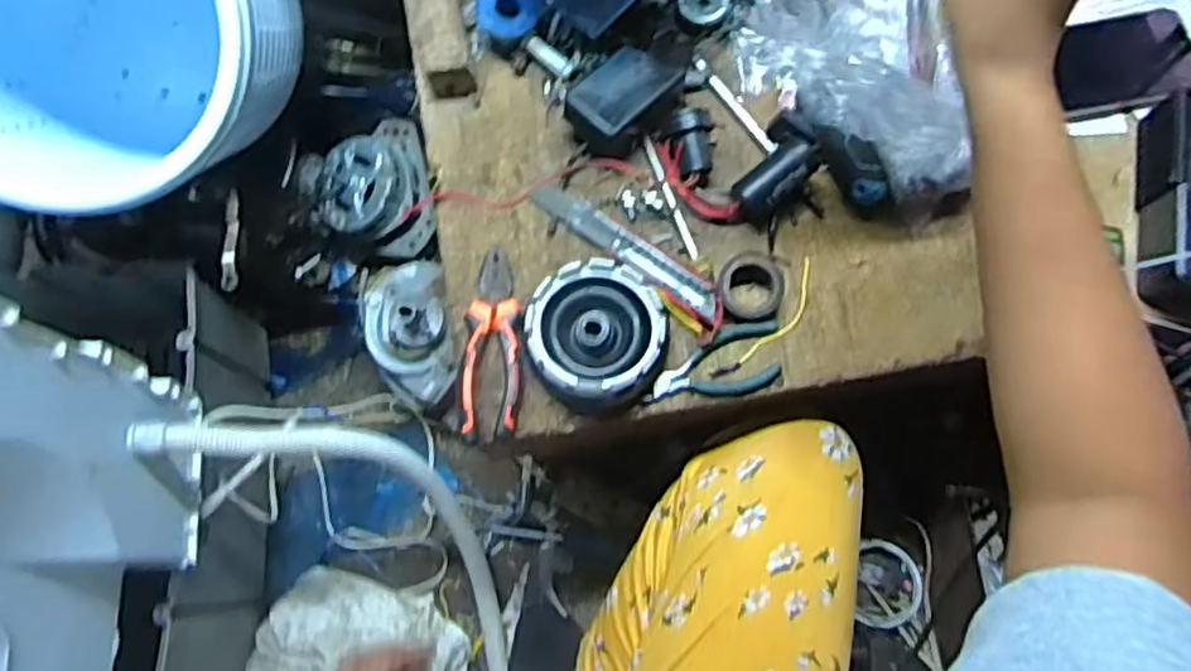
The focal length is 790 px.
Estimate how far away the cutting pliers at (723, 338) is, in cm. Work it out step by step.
Opposite edges: (653, 383), (781, 371)
Real size across the view ≈ 9.7 cm
Size in the image = sqrt((781 - 653)^2 + (383 - 371)^2) = 129 px
Distance from the camera = focal length * real size / size in the image = 790 * 9.7 / 129 = 59.4 cm
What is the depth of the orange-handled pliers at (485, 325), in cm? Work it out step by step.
Opposite edges: (496, 247), (496, 436)
Real size across the view ≈ 14.5 cm
Size in the image = 436 - 247 = 189 px
Distance from the camera = focal length * real size / size in the image = 790 * 14.5 / 189 = 60.6 cm
